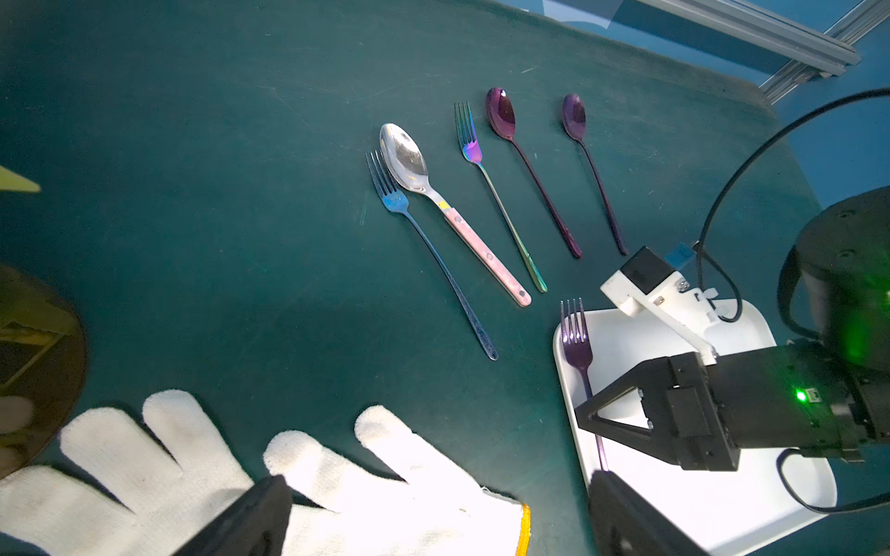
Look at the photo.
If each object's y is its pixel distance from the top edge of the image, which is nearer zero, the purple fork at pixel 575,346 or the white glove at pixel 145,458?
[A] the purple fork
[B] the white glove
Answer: A
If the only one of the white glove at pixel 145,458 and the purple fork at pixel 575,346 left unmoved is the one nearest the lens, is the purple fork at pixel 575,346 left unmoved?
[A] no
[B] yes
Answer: A
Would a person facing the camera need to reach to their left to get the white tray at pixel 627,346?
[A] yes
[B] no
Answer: A
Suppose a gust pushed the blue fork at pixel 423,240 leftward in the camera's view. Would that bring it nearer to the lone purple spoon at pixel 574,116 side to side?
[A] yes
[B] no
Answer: B
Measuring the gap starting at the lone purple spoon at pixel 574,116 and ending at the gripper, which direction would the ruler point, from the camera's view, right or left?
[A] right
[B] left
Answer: B
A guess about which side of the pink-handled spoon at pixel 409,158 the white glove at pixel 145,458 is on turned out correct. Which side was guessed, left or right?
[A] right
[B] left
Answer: B
